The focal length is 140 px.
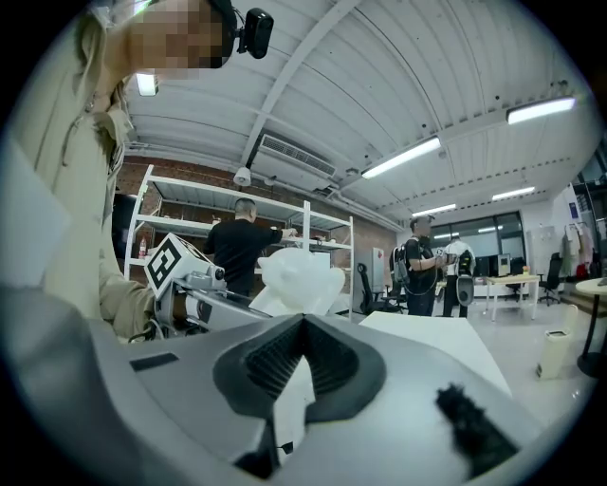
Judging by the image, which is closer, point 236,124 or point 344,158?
point 236,124

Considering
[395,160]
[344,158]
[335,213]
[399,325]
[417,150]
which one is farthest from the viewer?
[335,213]

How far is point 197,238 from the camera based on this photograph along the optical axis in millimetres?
1775

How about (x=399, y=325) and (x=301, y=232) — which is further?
(x=301, y=232)

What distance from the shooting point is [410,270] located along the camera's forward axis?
1.272 metres

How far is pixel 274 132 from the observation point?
69.46 inches

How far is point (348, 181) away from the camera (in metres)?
2.777

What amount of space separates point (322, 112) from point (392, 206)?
3.464 metres

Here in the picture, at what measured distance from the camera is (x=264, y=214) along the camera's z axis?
2.228m

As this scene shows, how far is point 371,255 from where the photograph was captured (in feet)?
9.886

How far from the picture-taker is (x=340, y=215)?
11.195ft

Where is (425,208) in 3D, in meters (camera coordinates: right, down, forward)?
(3.672, -1.028, 3.524)

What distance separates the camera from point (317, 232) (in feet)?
9.494

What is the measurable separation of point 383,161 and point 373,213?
2.036 meters

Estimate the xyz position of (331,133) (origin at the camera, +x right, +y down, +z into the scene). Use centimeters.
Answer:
(39.6, -158.0, 176.8)

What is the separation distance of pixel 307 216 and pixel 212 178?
1656mm

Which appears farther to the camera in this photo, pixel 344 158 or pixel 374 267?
pixel 374 267

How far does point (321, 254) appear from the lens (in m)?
2.145

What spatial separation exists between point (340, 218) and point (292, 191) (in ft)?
4.476

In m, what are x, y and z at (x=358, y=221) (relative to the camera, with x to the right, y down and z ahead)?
(1.535, -0.588, 3.917)

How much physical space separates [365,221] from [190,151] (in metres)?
4.504

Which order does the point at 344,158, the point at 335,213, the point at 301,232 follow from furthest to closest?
the point at 335,213 > the point at 301,232 > the point at 344,158

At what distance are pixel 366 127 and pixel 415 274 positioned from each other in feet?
6.456
